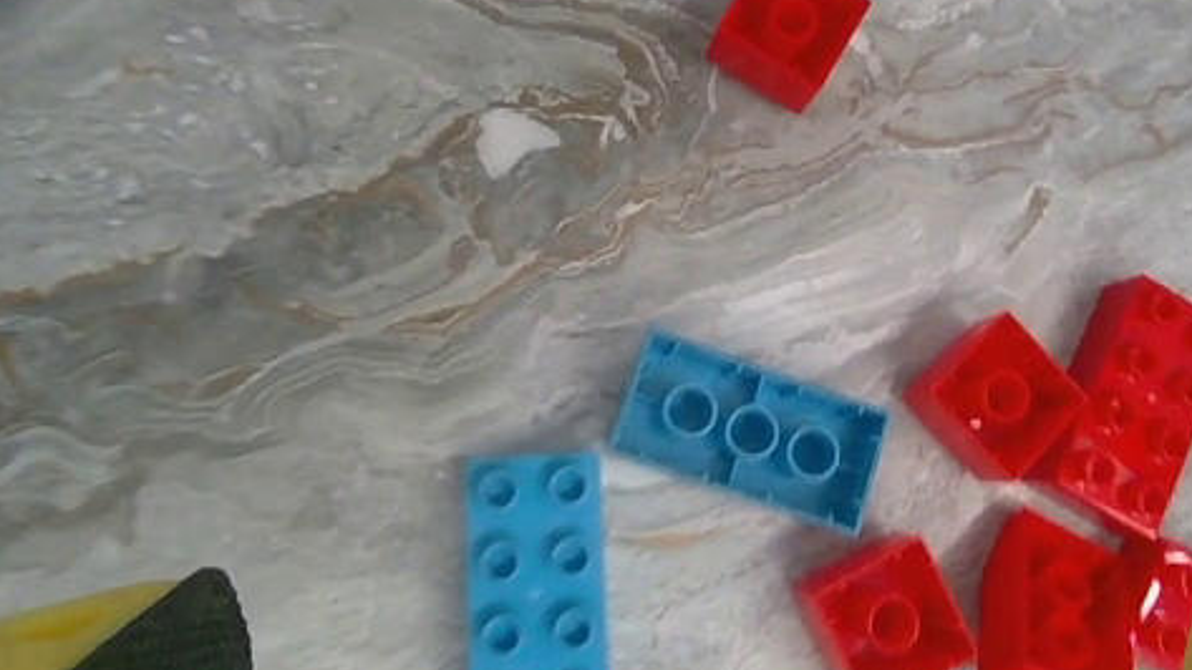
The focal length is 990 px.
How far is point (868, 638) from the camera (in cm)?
23.5
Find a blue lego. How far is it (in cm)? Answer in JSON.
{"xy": [711, 416], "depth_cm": 24.0}
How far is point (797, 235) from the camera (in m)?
0.275
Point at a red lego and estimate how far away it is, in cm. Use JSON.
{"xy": [795, 13], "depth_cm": 26.5}
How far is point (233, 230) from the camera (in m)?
0.251
